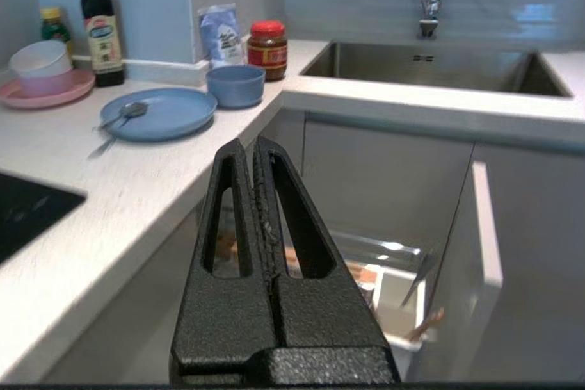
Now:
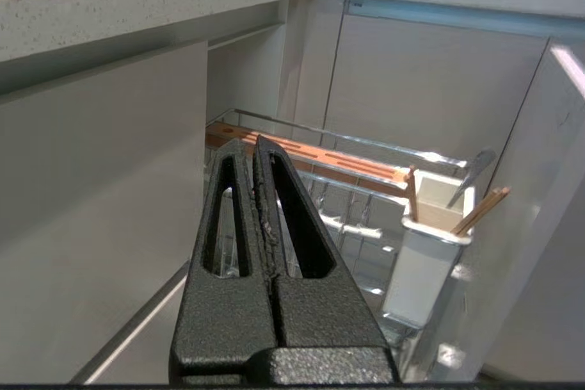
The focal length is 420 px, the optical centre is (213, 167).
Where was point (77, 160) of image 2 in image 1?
[116, 353]
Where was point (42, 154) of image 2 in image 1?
[93, 365]
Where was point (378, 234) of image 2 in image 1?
hidden
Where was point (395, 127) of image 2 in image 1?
[361, 210]
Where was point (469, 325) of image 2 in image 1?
out of view
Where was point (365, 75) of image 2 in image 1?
[330, 171]
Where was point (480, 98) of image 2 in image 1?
[427, 188]
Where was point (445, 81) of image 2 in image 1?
[396, 175]
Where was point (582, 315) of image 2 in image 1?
[532, 348]
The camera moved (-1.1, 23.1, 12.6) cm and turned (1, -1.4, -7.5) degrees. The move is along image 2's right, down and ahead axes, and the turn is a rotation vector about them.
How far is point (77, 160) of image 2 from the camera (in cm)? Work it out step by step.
Same point in image 1: (116, 353)
Lens distortion: small
With the camera's turn undone = (116, 353) rotated by (-1, 1.4, 7.5) degrees = (102, 347)
Parallax in y = 347 - 160 = 187 px
Pixels from centre = 347 - 167 = 180 px
Depth = (focal length * move down - pixels from centre * move ahead) / parallax = (420 * 23.1 - 180 * 12.6) / 187 = (9702 - 2268) / 187 = 7434 / 187 = 39.8 cm
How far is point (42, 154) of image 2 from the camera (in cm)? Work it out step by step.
Same point in image 1: (93, 365)
Lens distortion: small
With the camera's turn undone = (93, 365) rotated by (-1, 1.4, 7.5) degrees = (78, 356)
Parallax in y = 356 - 154 = 202 px
Pixels from centre = 356 - 167 = 189 px
Depth = (focal length * move down - pixels from centre * move ahead) / parallax = (420 * 23.1 - 189 * 12.6) / 202 = (9702 - 2381.4) / 202 = 7320.6 / 202 = 36.2 cm
